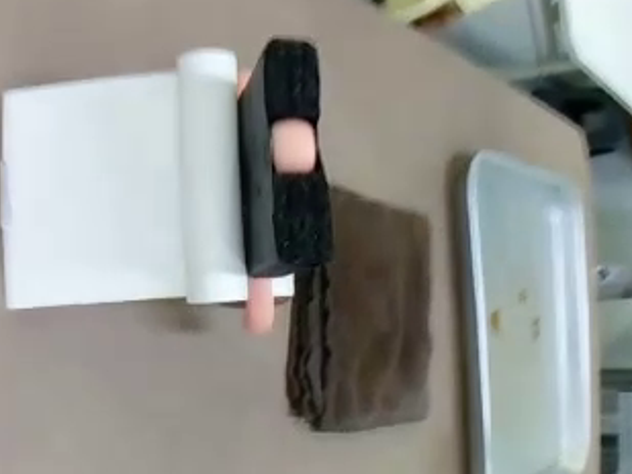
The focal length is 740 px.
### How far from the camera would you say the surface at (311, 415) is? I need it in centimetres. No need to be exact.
47 centimetres.

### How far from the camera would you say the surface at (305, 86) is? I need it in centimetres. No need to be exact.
26 centimetres.

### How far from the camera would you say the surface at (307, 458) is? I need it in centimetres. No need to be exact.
47 centimetres.

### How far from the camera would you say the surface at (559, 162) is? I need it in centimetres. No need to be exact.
92 centimetres.

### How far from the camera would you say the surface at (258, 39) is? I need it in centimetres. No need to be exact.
48 centimetres.

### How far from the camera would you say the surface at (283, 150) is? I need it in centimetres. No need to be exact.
25 centimetres.

